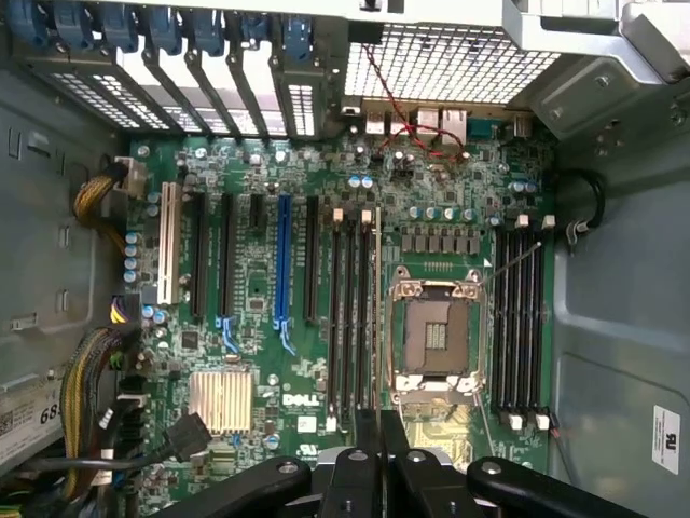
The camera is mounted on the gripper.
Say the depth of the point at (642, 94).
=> 20.0 centimeters
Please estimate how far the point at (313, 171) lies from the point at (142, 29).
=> 14.8 centimeters
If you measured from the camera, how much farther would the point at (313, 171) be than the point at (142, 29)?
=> 12.5 centimeters
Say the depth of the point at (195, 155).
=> 31.3 centimeters
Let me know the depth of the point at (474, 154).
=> 32.4 centimeters
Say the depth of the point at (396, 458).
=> 10.1 centimeters
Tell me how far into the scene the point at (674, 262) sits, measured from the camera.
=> 21.5 centimeters
